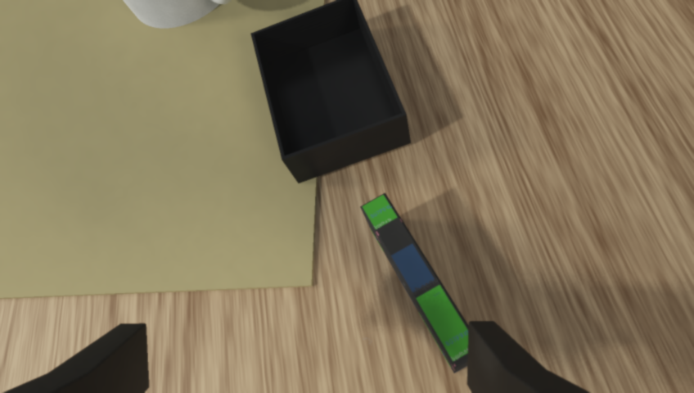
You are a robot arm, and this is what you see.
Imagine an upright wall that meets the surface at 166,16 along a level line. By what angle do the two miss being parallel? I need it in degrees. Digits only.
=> 1
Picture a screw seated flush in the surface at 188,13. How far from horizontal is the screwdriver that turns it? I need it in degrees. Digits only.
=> 1
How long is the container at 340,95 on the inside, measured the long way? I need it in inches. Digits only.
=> 3
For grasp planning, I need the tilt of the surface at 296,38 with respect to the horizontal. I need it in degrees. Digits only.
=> 90
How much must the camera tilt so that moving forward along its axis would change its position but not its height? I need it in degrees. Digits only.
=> 63
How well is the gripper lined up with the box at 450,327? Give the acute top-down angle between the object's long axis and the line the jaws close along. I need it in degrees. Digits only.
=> 64
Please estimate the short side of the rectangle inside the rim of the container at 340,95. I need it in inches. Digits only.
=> 2
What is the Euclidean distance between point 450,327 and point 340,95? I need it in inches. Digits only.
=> 5
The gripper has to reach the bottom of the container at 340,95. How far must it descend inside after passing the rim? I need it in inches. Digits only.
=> 1
